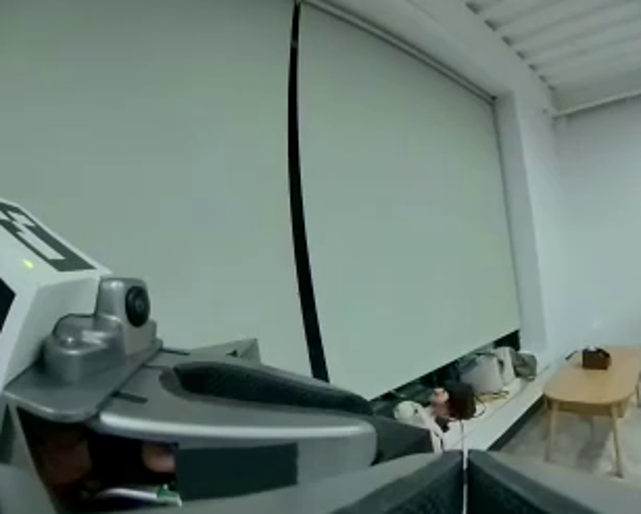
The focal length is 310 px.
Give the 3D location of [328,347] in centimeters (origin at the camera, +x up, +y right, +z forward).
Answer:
(-37.6, 2.2, 133.6)

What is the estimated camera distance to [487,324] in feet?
6.319

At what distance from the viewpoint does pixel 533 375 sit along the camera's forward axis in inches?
64.31

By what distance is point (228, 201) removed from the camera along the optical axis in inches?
50.11

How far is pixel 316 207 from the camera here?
1.422 m

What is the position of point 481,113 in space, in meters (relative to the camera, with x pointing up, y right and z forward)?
(1.219, 1.194, 2.262)

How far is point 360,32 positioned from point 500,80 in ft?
4.100

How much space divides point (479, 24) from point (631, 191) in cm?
214.1

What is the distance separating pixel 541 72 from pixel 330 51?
2181 millimetres

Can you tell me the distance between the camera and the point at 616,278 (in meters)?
2.155

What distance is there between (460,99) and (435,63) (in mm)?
339

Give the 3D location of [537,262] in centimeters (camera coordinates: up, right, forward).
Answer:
(-0.3, 164.5, 205.1)

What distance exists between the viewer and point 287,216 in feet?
4.525

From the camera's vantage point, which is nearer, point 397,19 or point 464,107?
point 397,19

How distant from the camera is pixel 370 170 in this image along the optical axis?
1.599 meters

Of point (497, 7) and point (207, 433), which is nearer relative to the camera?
point (207, 433)

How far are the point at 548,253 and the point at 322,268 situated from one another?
2.004 m

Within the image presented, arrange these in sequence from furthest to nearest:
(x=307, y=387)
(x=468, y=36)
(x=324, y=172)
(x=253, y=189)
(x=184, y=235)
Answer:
(x=468, y=36) > (x=324, y=172) > (x=253, y=189) > (x=184, y=235) > (x=307, y=387)

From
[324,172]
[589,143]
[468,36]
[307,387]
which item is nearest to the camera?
[307,387]

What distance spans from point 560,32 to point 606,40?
44.9cm

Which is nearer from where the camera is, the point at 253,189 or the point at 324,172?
the point at 253,189

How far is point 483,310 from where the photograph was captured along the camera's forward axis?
1.925 metres

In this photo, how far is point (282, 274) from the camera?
1334 millimetres
